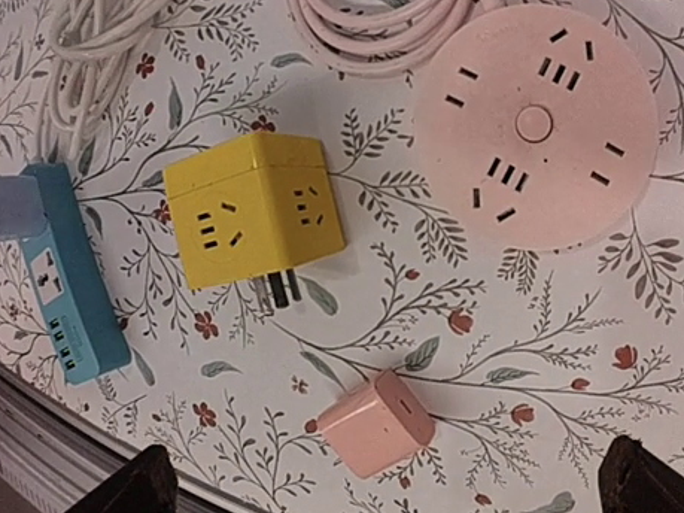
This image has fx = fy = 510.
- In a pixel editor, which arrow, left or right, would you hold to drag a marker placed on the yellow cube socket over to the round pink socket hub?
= right
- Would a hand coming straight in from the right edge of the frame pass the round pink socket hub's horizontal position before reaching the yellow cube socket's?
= yes
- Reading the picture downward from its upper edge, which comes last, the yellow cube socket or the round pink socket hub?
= the yellow cube socket
